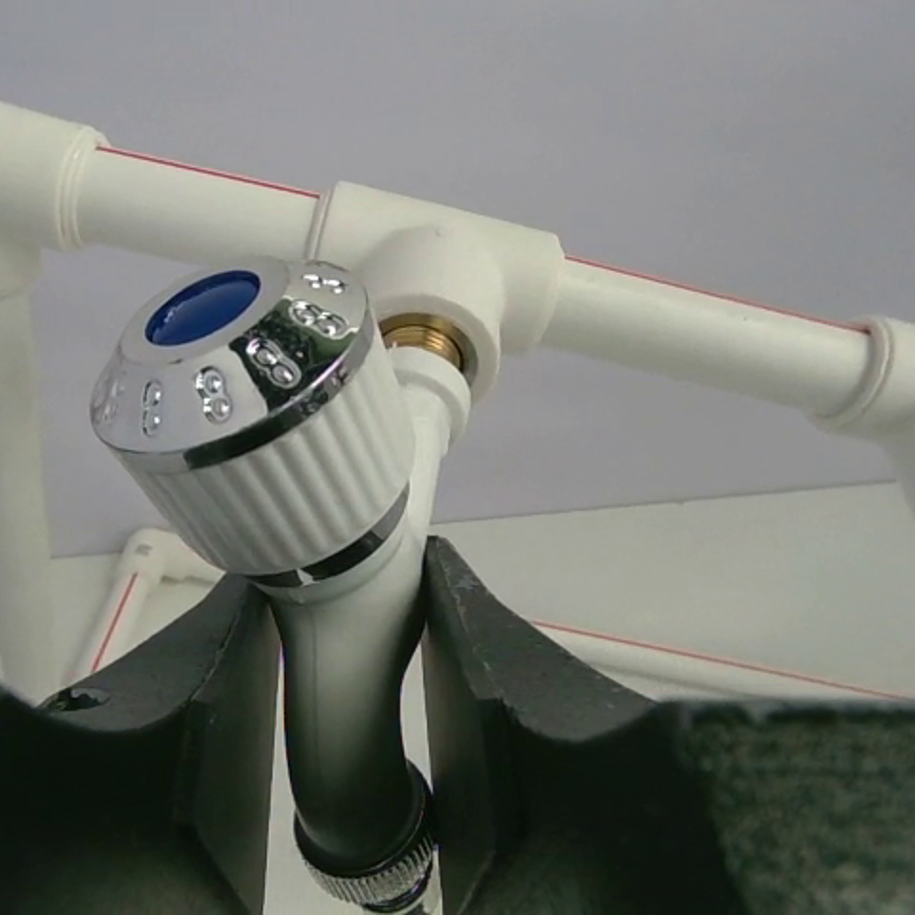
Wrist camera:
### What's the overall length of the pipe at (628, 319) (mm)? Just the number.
84

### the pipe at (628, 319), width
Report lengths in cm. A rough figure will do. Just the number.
2

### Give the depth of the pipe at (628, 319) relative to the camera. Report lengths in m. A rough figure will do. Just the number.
0.20

